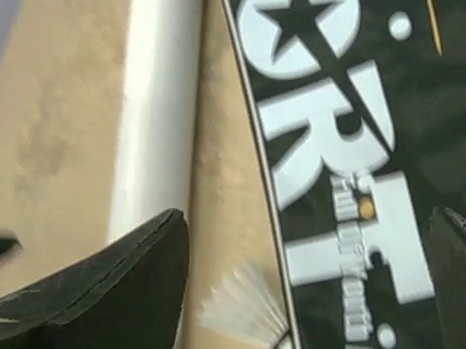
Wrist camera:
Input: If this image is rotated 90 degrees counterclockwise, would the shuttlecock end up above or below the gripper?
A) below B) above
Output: A)
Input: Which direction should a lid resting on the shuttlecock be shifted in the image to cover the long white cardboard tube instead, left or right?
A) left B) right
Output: A)
